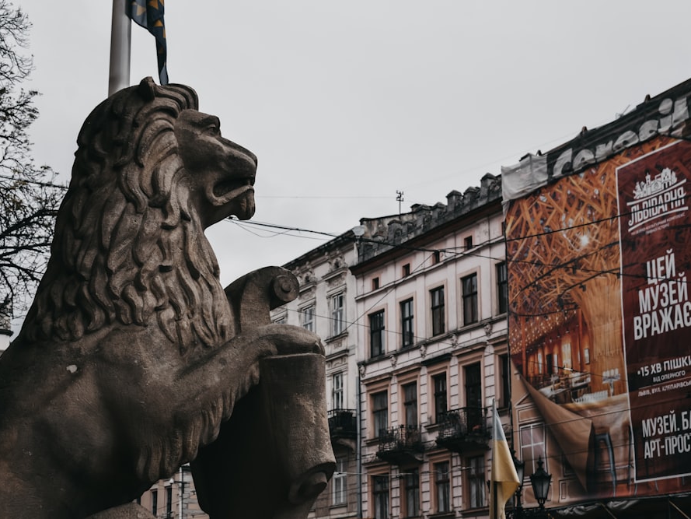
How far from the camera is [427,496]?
35652mm

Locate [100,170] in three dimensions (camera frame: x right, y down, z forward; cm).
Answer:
(-93, -34, 415)

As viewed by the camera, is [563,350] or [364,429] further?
[364,429]

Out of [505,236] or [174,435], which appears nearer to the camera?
[174,435]

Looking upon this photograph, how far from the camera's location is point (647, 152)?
2829cm

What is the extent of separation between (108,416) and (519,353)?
94.7 feet

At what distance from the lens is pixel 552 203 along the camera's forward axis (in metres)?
31.8

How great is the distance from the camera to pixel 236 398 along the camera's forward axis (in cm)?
403

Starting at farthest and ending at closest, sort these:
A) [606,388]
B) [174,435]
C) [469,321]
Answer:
[469,321], [606,388], [174,435]

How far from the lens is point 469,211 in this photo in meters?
35.1

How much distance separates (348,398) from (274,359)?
37.2 metres

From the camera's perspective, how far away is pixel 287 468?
4.07 m

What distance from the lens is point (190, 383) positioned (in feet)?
12.8

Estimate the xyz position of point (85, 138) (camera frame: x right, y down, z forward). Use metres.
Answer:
(-1.01, -0.47, 4.23)

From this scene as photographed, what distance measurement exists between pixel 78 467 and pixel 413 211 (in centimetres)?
3752

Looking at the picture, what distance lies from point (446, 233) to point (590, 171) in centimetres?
695

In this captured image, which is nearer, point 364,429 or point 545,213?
point 545,213

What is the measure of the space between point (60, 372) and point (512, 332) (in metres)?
29.3

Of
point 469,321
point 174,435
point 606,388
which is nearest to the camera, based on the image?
point 174,435

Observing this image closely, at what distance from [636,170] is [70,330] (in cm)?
2630

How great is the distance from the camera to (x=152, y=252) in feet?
13.2

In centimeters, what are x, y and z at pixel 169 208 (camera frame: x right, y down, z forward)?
(-66, -19, 412)

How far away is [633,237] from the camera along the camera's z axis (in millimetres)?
28268
